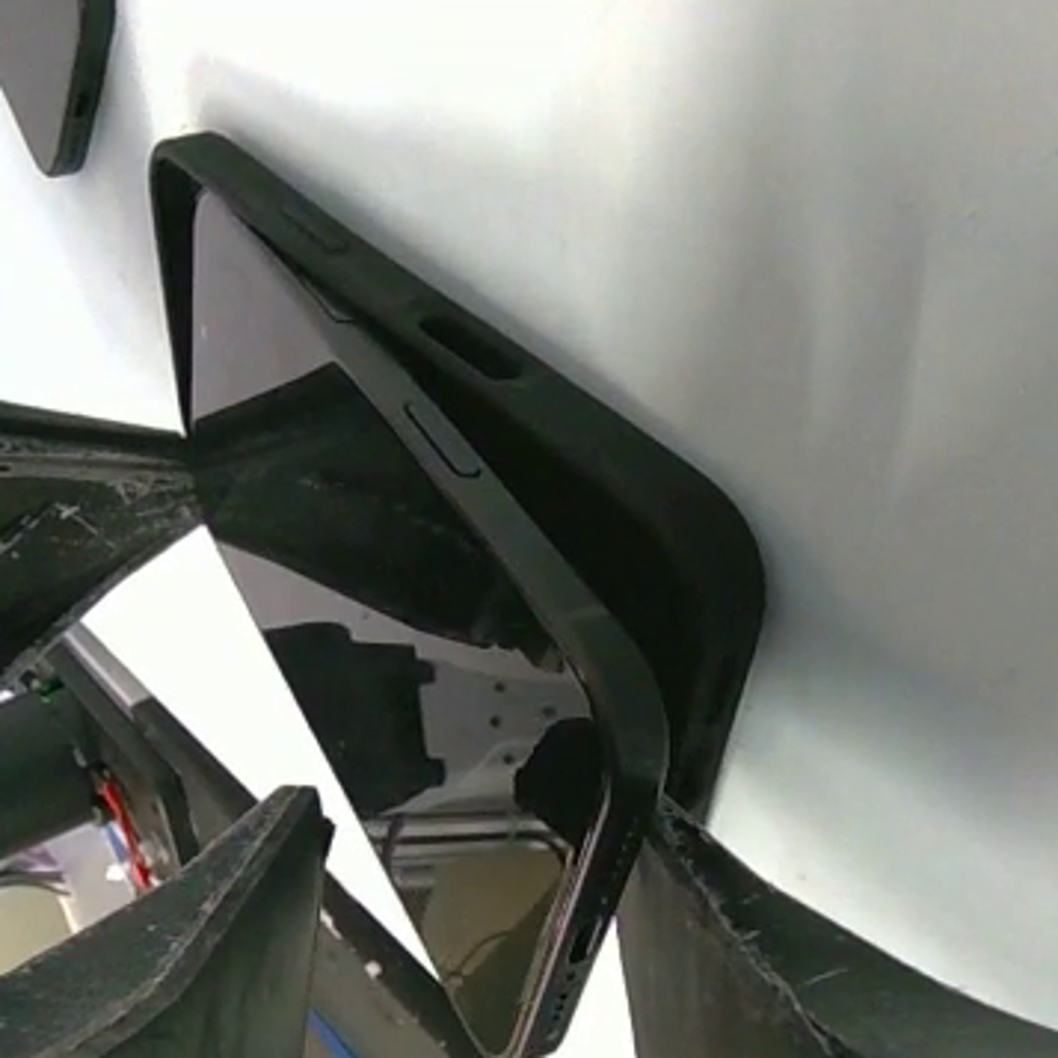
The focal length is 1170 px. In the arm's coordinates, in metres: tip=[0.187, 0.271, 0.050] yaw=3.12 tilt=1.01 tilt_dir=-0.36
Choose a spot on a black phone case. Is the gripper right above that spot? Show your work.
Black phone case: pixel (644, 526)
Going straight down, the gripper lands at: (499, 781)
Error right in the picture ≈ 0.001 m
Error up in the picture ≈ 0.032 m
Picture right, in the arm's axes = (cos(yaw), sin(yaw)) = (cos(3.12), sin(3.12)) = (-1.000, 0.022)
Picture up, in the arm's axes = (-sin(yaw), cos(yaw)) = (-0.022, -1.000)
Move = error right · picture right + error up · picture up = 0.001 · (-1.000, 0.022) + 0.032 · (-0.022, -1.000) = (-0.002, -0.032) m
Goal = tip + move = (0.187, 0.271) + (-0.002, -0.032) = (0.185, 0.239) m
Distance to move = √((-0.002)² + (-0.032)²) = 0.032 m
Lined up (within 0.02 m)? 0.032 ≥ 0.02, so no
